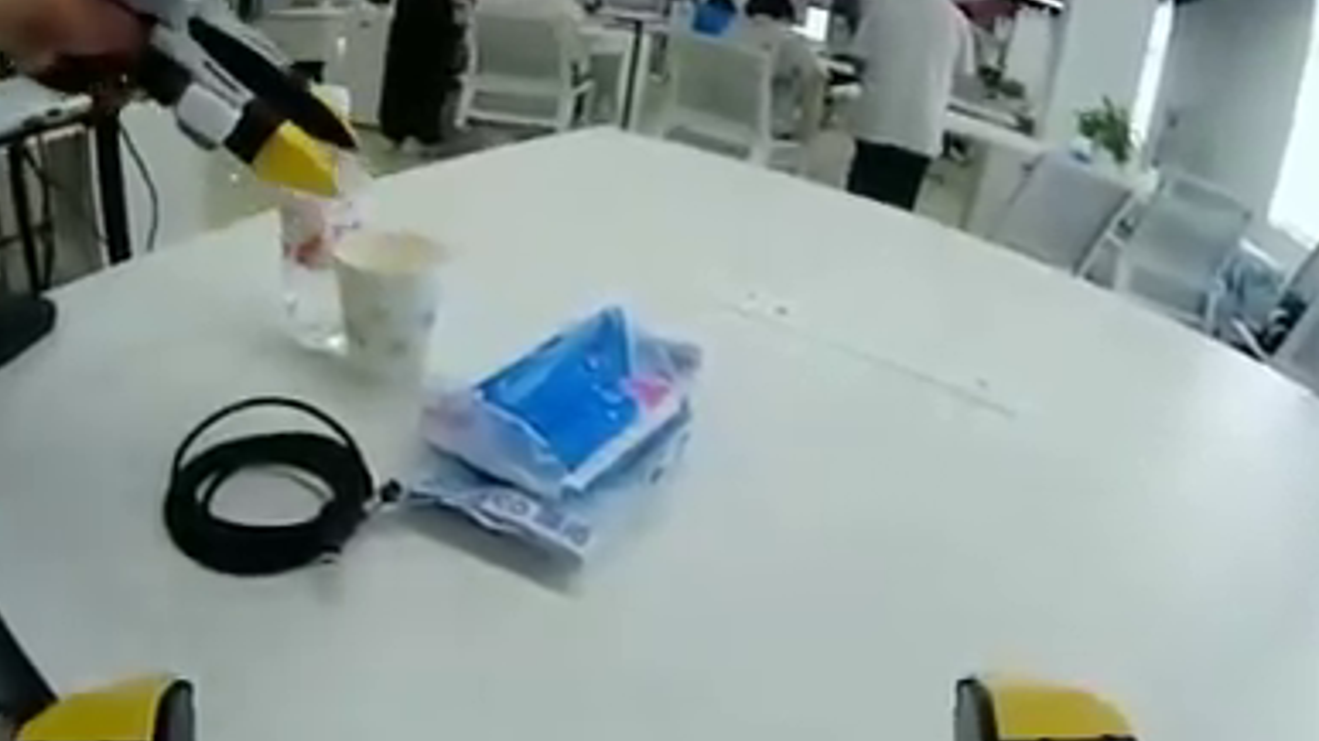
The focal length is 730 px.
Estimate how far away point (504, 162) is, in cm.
96.4
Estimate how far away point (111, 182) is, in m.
0.78
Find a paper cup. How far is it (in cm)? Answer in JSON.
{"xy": [387, 271], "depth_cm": 41.5}
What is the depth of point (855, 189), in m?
2.65
